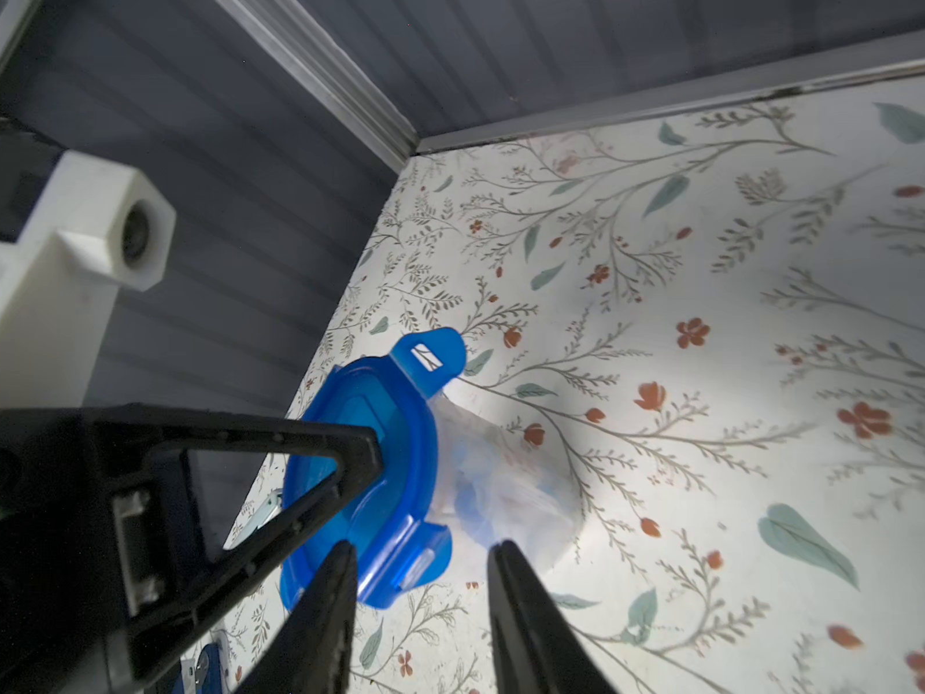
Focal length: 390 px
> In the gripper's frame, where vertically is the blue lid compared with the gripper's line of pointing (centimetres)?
up 0.3
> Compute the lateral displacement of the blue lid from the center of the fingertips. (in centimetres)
left 2.2
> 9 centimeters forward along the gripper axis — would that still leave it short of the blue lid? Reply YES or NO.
NO.
